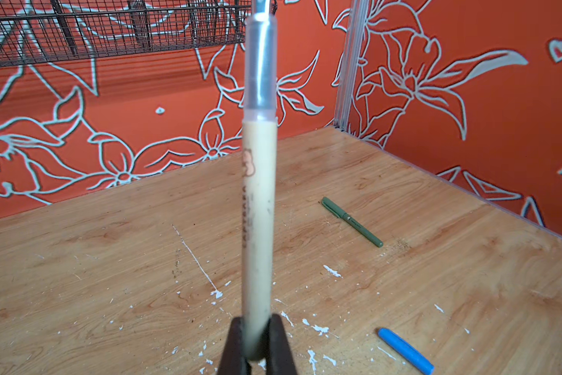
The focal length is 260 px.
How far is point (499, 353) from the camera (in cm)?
29.5
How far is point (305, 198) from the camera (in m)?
0.541
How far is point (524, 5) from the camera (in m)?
0.457
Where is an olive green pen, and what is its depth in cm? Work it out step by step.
Pixel: (328, 204)
Opposite edges: (322, 199), (381, 246)
Span in pixels = √((381 - 322)² + (246 - 199)²) = 75 px
Real span ≈ 13.4 cm
Distance = focal length · real span / span in pixels = 260 · 13.4 / 75 = 46.5 cm
